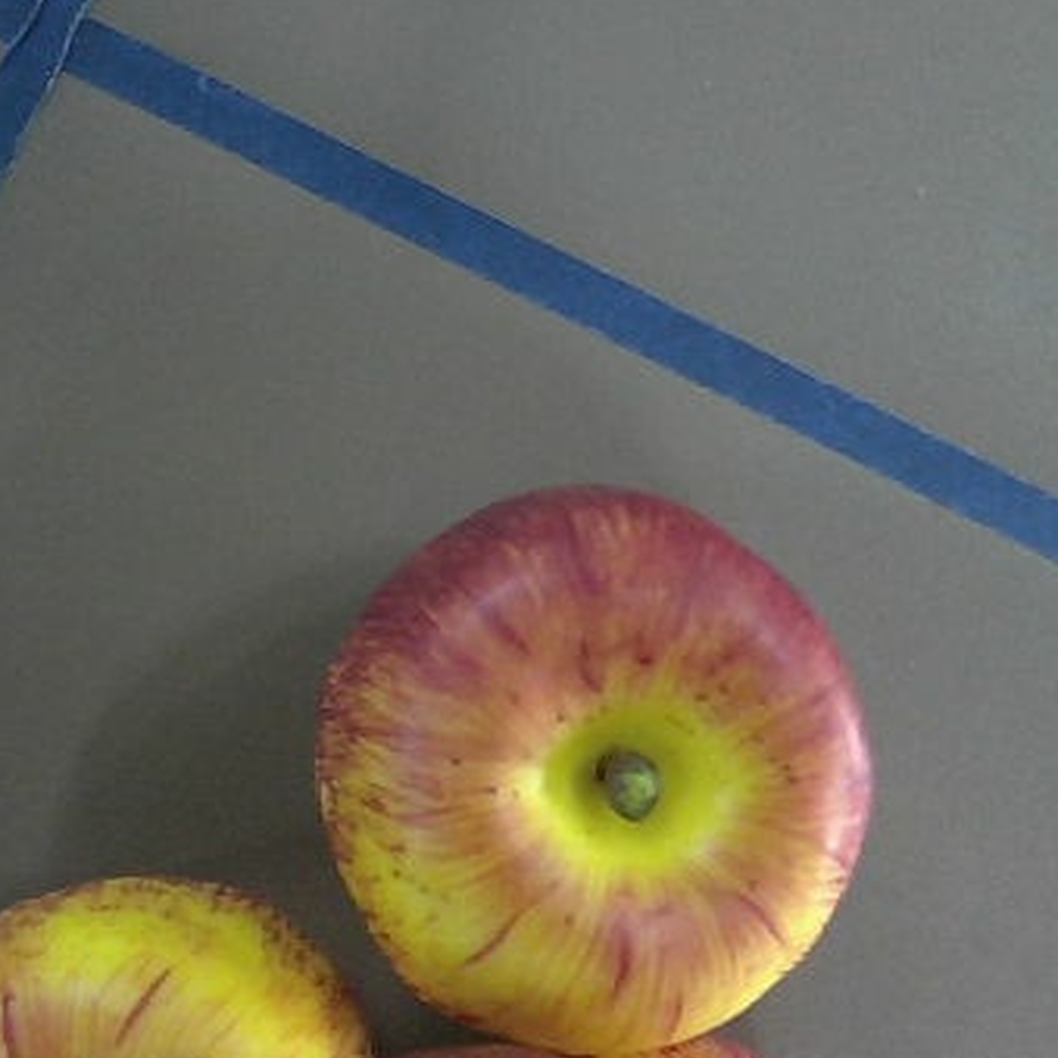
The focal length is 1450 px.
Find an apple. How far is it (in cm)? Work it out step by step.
Pixel: (594, 772)
Edges: (390, 576), (785, 971)
Span in pixels = √((785 − 390)² + (971 − 576)²) = 559 px
Actual span ≈ 6.6 cm
Distance from the camera = focal length × actual span / span in pixels = 1450 × 6.6 / 559 = 17.1 cm
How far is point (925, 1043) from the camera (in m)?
0.23
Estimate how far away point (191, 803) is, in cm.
22.6
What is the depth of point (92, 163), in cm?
23.1
